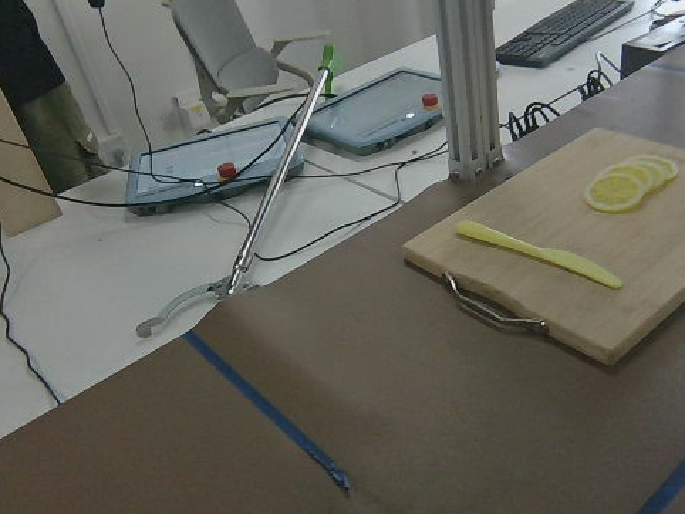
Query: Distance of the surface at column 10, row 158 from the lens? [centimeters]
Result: 104.6 centimeters
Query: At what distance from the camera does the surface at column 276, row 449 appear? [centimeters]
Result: 49.9 centimeters
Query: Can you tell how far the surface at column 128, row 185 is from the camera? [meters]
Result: 1.120 meters
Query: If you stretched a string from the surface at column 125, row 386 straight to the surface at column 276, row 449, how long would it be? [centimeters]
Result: 16.8 centimeters
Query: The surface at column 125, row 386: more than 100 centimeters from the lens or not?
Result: No
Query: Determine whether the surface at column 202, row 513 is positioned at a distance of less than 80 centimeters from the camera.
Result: Yes
